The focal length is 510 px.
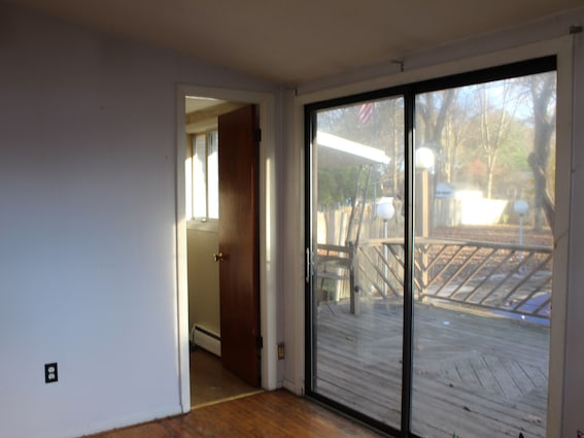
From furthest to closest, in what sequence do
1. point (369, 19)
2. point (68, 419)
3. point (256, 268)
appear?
1. point (256, 268)
2. point (68, 419)
3. point (369, 19)

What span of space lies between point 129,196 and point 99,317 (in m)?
0.77

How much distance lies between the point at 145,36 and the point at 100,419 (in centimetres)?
237

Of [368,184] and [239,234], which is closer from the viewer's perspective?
[368,184]

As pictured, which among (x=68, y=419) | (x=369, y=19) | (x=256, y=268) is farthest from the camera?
(x=256, y=268)

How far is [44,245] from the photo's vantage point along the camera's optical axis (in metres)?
2.98

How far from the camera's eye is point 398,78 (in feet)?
9.56

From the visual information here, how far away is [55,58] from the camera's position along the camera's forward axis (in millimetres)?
2973

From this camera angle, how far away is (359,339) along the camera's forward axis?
11.1 ft

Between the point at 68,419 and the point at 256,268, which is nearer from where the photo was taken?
the point at 68,419

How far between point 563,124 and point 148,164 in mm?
2352

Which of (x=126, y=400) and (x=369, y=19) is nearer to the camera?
(x=369, y=19)

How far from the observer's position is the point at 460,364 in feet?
9.14

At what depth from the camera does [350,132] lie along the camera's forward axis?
10.9ft

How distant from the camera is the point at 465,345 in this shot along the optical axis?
108 inches

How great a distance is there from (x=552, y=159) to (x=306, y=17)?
4.36ft

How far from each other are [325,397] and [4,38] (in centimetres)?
298

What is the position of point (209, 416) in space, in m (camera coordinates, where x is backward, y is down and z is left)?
(-3.37, 1.30, 0.54)

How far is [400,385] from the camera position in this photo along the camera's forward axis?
3.08 meters

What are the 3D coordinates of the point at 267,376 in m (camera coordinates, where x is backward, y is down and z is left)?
(-3.81, 1.17, 0.18)

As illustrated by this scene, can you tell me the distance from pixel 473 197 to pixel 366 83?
1.00 meters

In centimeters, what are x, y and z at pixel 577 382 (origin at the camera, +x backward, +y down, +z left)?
(-218, 69, -121)

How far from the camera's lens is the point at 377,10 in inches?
92.6
